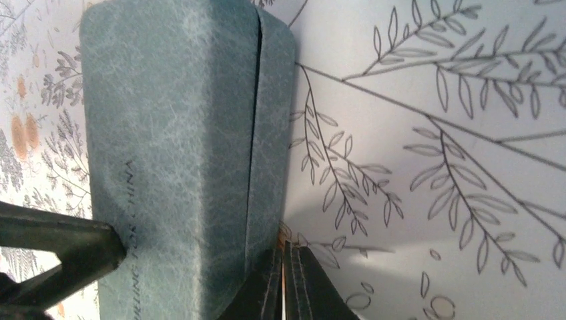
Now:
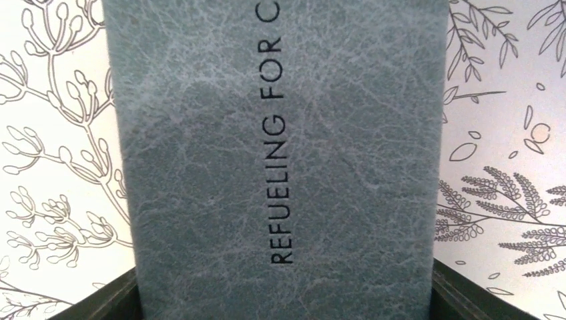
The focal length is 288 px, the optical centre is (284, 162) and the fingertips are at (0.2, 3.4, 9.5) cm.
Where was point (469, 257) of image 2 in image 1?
out of view
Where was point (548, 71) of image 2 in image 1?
[443, 239]
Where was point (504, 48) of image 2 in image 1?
[387, 207]
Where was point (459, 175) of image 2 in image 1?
out of view
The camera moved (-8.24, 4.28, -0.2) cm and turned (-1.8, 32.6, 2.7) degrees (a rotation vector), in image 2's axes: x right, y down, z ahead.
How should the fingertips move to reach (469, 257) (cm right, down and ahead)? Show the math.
Same point in image 1: out of view, so can't triangulate
Estimated depth ≈ 9.5 cm
Right of the camera = (x − centre x) × depth / focal length = (469 − 284) × 9.5 / 288 = 6.1 cm
Down from the camera = (y − centre y) × depth / focal length = (257 − 162) × 9.5 / 288 = 3.1 cm
From the fingertips = (right, down, depth) − fingertips = (6.1, 3.1, 9.5) − (0.2, 3.4, 9.5) = (5.9, -0.3, 0.0) cm
Between the fingers? no
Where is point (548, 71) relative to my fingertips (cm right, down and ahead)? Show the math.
Same point in image 1: (443, 239)
Lens distortion: small
With the camera's turn undone = (443, 239) rotated by (1.8, -32.6, -2.7) degrees = (268, 217)
Disparity in x = 268 − 548 = -280 px
Pixels from centre = 268 − 284 = -16 px
Depth = (focal length × move right − pixels from centre × move ahead) / disparity = (288 × (-8.24) − (-16) × (-0.2)) / (-280) = (-2373.12 − 3.2) / (-280) = -2376.32 / (-280) = 8.5 cm
Right of the camera = (x − centre x) × depth / focal length = (548 − 284) × 8.5 / 288 = 7.8 cm
Down from the camera = (y − centre y) × depth / focal length = (71 − 162) × 8.5 / 288 = -2.7 cm
From the fingertips = (right, down, depth) − fingertips = (7.8, -2.7, 8.5) − (0.2, 3.4, 9.5) = (7.6, -6.1, -1.0) cm
Between the fingers? no
